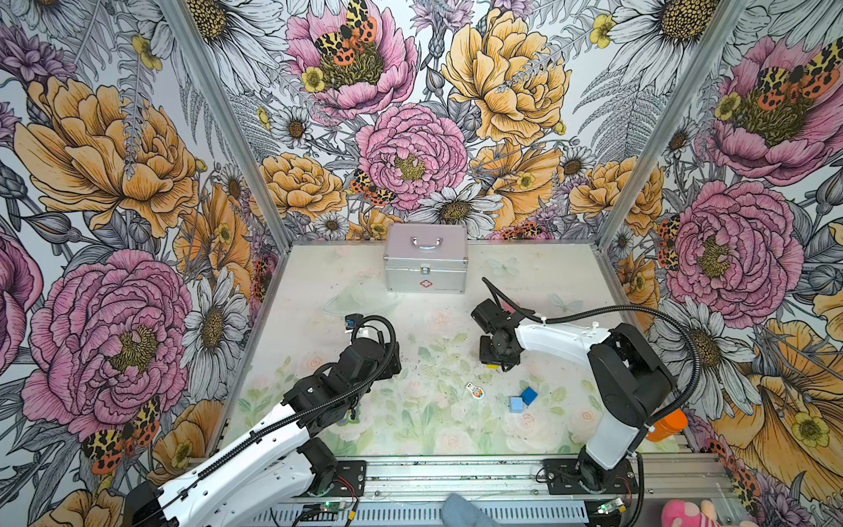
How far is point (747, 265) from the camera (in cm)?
71.7
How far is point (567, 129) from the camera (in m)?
0.95
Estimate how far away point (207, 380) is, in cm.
84.8
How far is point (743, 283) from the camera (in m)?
0.72
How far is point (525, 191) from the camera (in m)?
1.10
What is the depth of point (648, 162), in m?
0.99
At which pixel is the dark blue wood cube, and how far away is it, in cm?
(528, 395), 85.6 cm
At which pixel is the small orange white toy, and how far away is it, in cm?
(477, 392), 86.9 cm
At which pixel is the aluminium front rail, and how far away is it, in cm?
(395, 492), 74.5 cm
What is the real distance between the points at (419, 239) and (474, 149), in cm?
31.5
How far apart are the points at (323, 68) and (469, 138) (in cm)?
42.3
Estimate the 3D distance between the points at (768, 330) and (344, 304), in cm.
103.9
